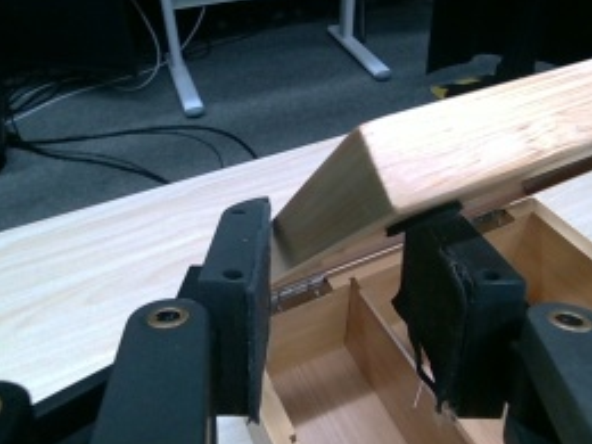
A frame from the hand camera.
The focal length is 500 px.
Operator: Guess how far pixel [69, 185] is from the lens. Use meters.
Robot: I'd estimate 1.490 meters.
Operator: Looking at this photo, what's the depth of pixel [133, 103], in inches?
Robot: The depth is 72.9 inches.
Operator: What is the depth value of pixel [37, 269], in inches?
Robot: Roughly 15.7 inches.
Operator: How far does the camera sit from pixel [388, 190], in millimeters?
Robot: That's 73 millimeters.
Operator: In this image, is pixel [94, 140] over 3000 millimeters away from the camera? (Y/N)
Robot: N.
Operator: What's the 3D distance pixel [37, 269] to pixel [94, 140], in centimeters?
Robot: Estimated: 139.7 centimeters.
